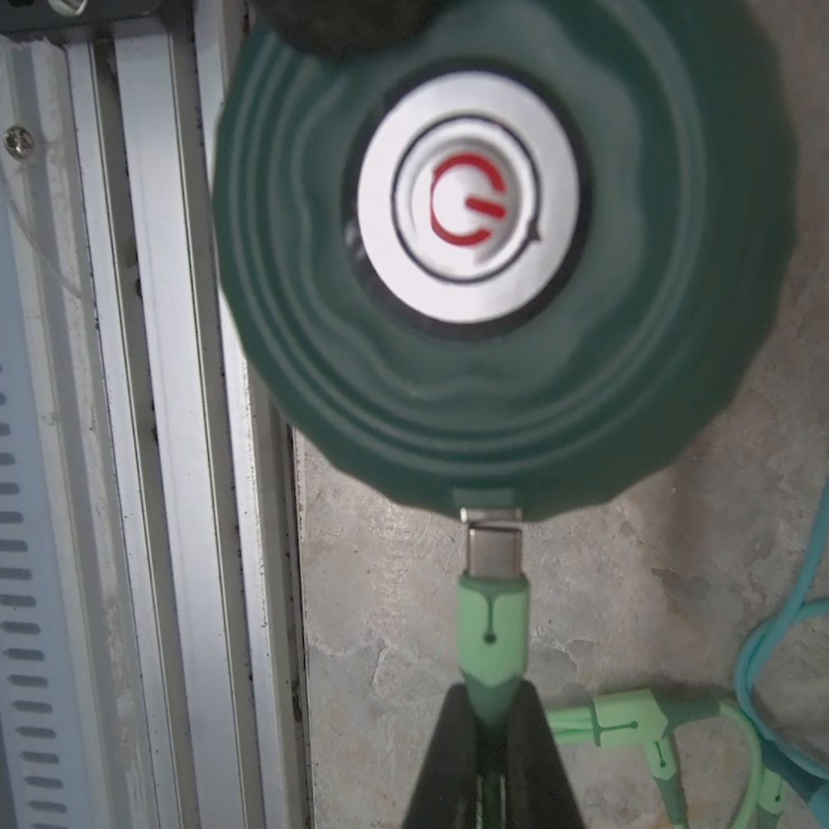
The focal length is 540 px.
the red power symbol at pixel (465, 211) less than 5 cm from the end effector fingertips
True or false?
false
